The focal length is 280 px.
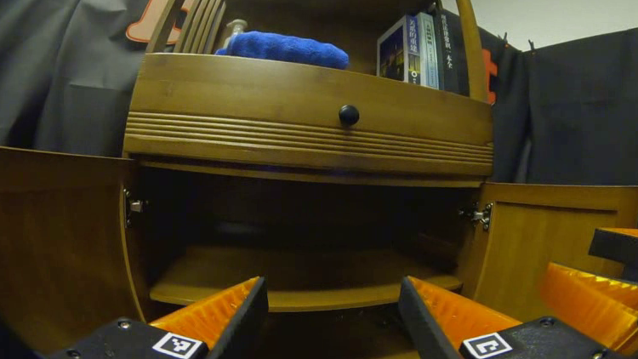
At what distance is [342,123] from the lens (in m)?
0.311

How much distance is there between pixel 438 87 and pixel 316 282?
441 mm

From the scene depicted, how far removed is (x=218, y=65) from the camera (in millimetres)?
282

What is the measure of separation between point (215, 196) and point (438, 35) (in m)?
0.621

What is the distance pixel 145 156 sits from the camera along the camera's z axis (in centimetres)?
27.5

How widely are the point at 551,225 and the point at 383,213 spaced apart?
0.420 meters

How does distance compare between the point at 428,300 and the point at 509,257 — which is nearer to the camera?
the point at 428,300

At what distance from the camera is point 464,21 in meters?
0.399

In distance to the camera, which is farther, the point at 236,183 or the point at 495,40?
the point at 495,40

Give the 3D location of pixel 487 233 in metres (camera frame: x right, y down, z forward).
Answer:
(0.256, 0.101, 0.354)

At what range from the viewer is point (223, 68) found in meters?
0.283

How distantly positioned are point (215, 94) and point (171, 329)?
0.274 metres

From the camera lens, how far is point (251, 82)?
0.291m

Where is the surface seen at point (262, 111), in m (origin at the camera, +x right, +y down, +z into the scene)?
(-0.065, -0.087, 0.295)

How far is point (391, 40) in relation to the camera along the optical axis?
534 millimetres

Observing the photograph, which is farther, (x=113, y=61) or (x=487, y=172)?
(x=113, y=61)

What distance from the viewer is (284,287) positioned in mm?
394
